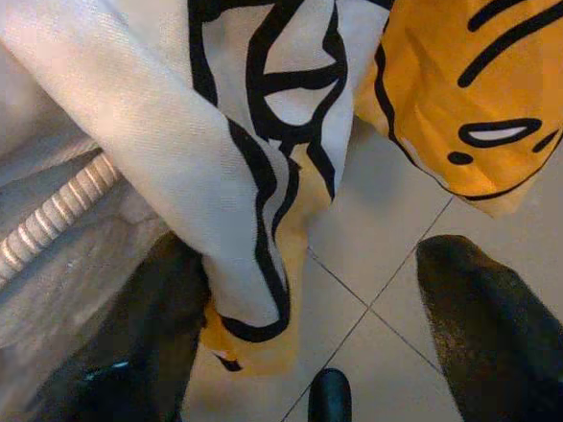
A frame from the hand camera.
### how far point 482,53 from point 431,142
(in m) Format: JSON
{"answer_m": 0.049}

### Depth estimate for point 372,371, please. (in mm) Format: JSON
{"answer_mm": 614}

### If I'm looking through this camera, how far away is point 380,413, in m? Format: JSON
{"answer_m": 0.603}

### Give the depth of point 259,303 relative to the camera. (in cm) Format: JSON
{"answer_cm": 9.5}

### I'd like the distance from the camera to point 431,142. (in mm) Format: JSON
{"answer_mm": 199}

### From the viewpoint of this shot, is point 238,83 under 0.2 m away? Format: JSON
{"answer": true}

